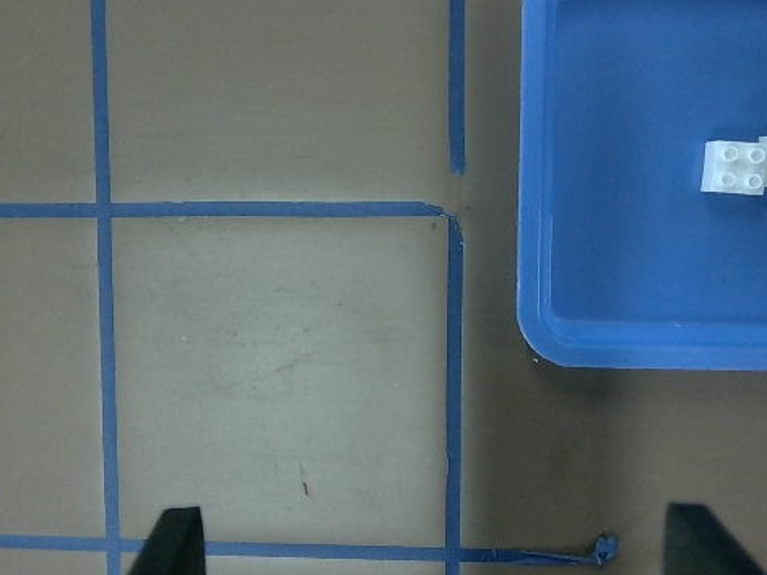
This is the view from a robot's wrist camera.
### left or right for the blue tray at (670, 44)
Right

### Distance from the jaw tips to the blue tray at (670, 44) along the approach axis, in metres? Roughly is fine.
0.35 metres

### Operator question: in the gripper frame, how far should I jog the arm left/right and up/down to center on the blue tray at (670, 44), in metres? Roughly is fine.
0.17 metres right; 0.15 metres up

